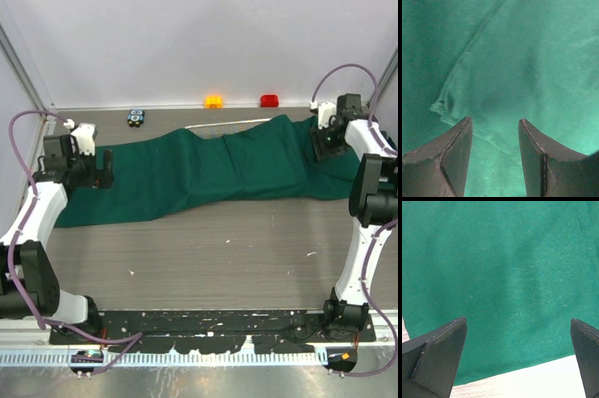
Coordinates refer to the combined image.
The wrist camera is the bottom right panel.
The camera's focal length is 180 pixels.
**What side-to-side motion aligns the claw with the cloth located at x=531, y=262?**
Right: 0.7 inches

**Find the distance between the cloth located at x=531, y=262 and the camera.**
Around 10.3 inches

